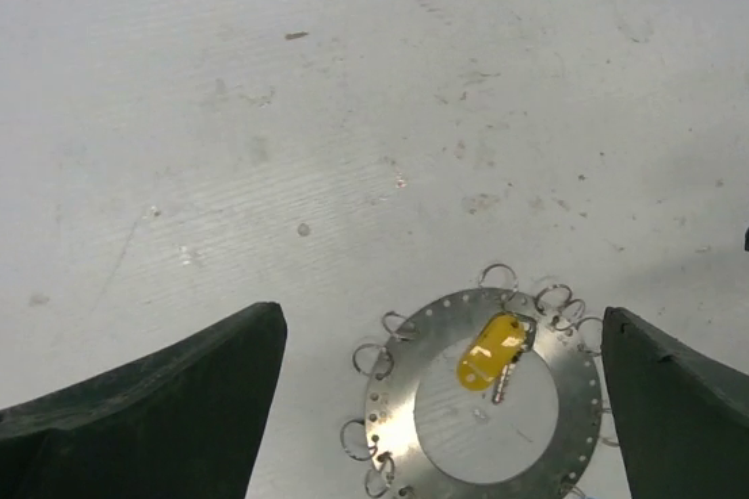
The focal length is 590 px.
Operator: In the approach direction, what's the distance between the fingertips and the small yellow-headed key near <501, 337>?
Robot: 93 mm more.
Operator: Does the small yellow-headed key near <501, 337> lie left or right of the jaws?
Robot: Looks like right.
